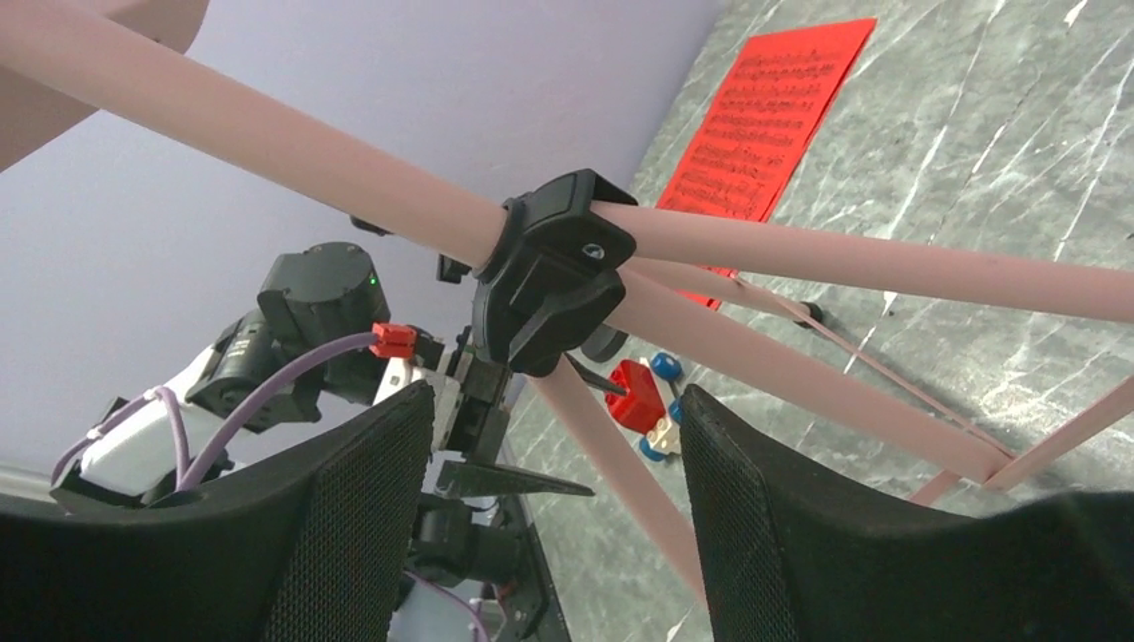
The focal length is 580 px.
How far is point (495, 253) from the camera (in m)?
0.157
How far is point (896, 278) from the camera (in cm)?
15.0
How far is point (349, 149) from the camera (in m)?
0.145
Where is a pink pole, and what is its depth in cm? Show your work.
Location: (793, 253)
Endpoints: (860, 286), (867, 239)
Span in the image = √((867 - 860)² + (286 - 239)²) = 48 px
True span ≈ 1.3 cm
Distance from the camera = focal length · true span / span in the image = 580 · 1.3 / 48 = 15.7 cm
